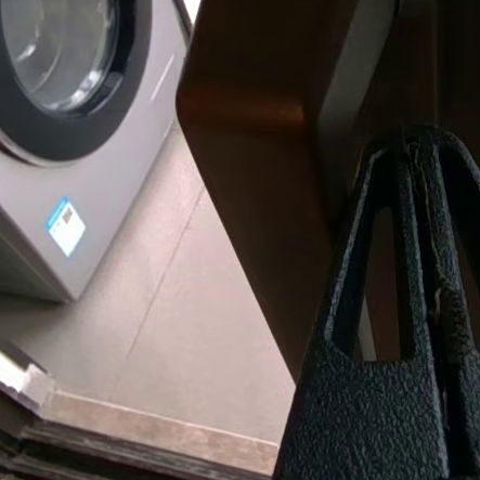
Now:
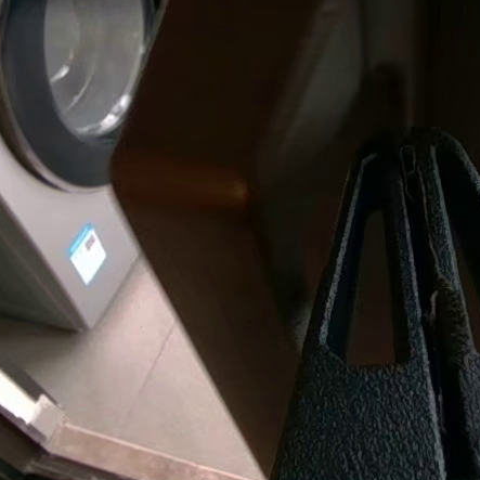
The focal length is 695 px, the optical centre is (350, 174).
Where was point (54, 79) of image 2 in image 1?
[20, 58]
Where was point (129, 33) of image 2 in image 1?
[92, 8]
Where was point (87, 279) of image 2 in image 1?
[68, 251]
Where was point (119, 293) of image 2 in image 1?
[102, 263]
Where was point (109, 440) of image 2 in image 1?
[100, 404]
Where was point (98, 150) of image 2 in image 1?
[70, 124]
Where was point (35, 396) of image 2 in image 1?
[24, 365]
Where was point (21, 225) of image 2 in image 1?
out of view
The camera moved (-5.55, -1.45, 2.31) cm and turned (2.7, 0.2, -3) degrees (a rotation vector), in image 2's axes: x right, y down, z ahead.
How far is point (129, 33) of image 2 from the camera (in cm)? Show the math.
In image 1: (92, 8)
Lens distortion: small
Without the rotation = (92, 8) rotated by (-2.7, -0.2, 3) degrees = (100, 29)
Shift in x = 100 - 129 = -29 px
Pixels from centre = 100 - 350 = -250 px
Depth = (focal length * move right - pixels from centre * move ahead) / shift = (695 * (-5.55) - (-250) * 2.31) / (-29) = (-3857.25 - (-577.5)) / (-29) = -3279.75 / (-29) = 113.1 cm
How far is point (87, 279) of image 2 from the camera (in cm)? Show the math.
In image 1: (68, 251)
Lens distortion: small
Without the rotation = (68, 251) rotated by (-2.7, -0.2, 3) degrees = (59, 269)
Shift in x = 59 - 87 = -28 px
Pixels from centre = 59 - 350 = -291 px
Depth = (focal length * move right - pixels from centre * move ahead) / shift = (695 * (-5.55) - (-291) * 2.31) / (-28) = (-3857.25 - (-672.21)) / (-28) = -3185.04 / (-28) = 113.8 cm
